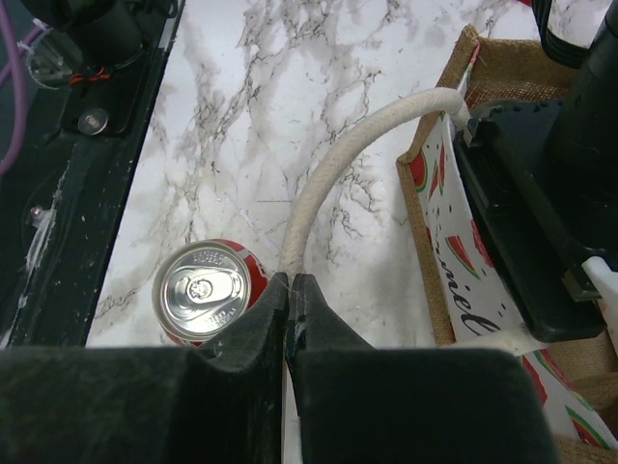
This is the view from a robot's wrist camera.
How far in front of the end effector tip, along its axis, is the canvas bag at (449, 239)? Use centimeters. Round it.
5 centimeters

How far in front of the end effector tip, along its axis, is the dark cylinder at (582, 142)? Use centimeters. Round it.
2 centimeters

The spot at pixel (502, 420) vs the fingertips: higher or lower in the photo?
lower

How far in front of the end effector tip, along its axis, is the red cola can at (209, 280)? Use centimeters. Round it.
3 centimeters

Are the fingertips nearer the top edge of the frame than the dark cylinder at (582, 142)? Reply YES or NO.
NO

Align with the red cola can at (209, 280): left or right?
left

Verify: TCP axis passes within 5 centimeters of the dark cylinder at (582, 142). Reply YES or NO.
NO

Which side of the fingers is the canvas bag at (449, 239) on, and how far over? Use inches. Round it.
3 inches right

